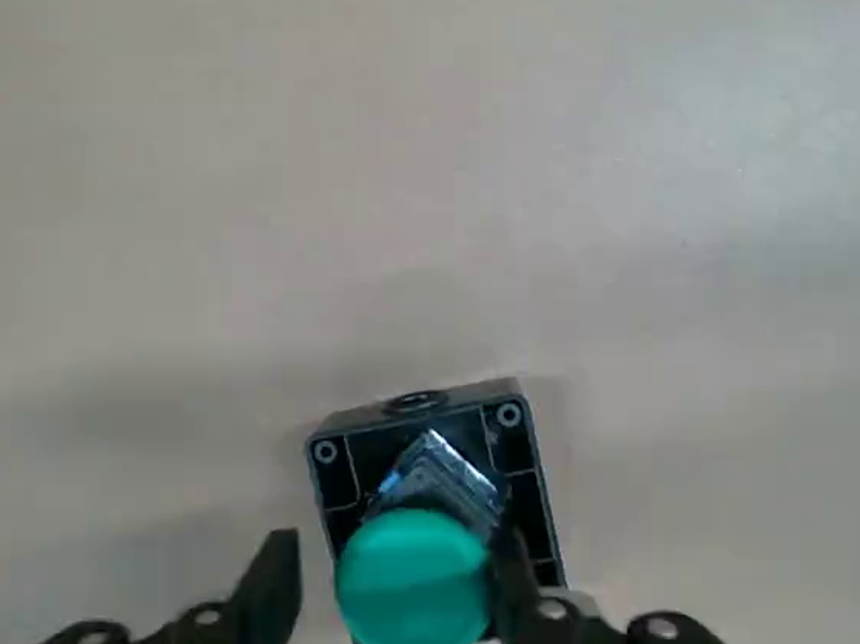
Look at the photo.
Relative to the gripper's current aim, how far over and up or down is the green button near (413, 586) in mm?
4 millimetres to the right, then 1 millimetre down
